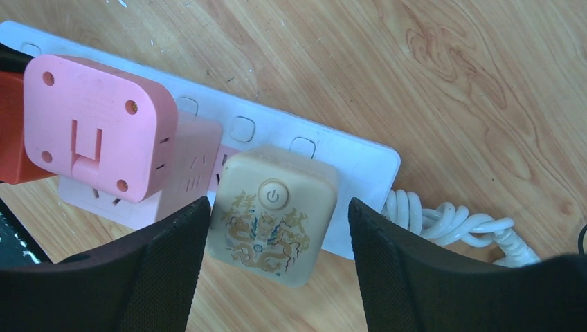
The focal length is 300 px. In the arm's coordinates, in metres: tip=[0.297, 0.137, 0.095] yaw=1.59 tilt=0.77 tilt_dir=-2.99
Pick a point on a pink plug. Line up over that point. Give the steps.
Pink plug: at (100, 112)
Where the gripper would land: (278, 203)
Gap right in the picture ≈ -0.069 m
Gap up in the picture ≈ 0.043 m
Picture right, in the arm's axes = (cos(yaw), sin(yaw)) = (cos(1.59), sin(1.59)) = (-0.019, 1.000)
Picture up, in the arm's axes = (-sin(yaw), cos(yaw)) = (-1.000, -0.019)
Move = gap right × picture right + gap up × picture up = -0.069 × (-0.019, 1.000) + 0.043 × (-1.000, -0.019) = (-0.042, -0.070) m
New position = tip + move = (0.297, 0.137) + (-0.042, -0.070) = (0.255, 0.067) m
Length of the move = √((-0.042)² + (-0.070)²) = 0.082 m
Lined up before moving (within 0.02 m)? 0.082 ≥ 0.02, so no
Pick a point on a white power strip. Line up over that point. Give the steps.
White power strip: at (257, 126)
Where the gripper would land: (278, 203)
Gap right in the picture ≈ -0.022 m
Gap up in the picture ≈ 0.038 m
Picture right, in the arm's axes = (cos(yaw), sin(yaw)) = (cos(1.59), sin(1.59)) = (-0.019, 1.000)
Picture up, in the arm's axes = (-sin(yaw), cos(yaw)) = (-1.000, -0.019)
Move = gap right × picture right + gap up × picture up = -0.022 × (-0.019, 1.000) + 0.038 × (-1.000, -0.019) = (-0.038, -0.023) m
New position = tip + move = (0.297, 0.137) + (-0.038, -0.023) = (0.259, 0.114) m
Length of the move = √((-0.038)² + (-0.023)²) = 0.044 m
Lined up before moving (within 0.02 m)? 0.044 ≥ 0.02, so no
